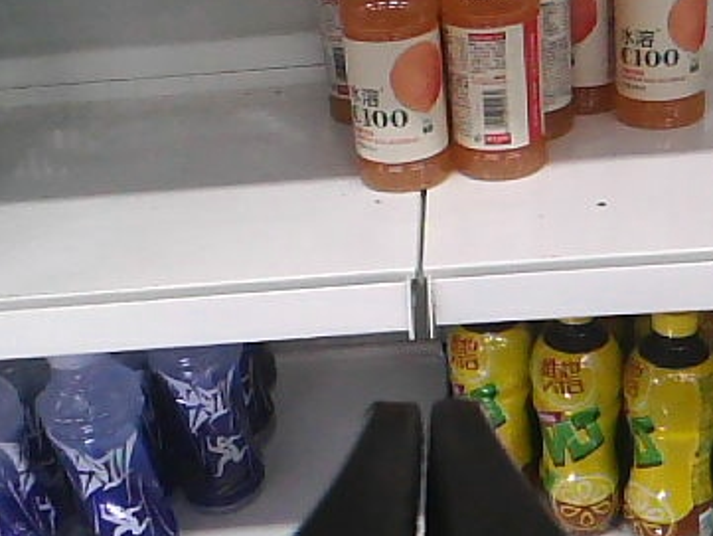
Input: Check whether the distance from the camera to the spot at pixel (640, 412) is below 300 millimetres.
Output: No
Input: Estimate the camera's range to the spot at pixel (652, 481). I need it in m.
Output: 0.697 metres
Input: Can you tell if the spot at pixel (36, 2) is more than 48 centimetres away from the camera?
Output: Yes
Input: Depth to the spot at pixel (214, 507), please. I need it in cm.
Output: 83.6 centimetres
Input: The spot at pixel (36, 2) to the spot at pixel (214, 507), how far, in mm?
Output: 455 millimetres
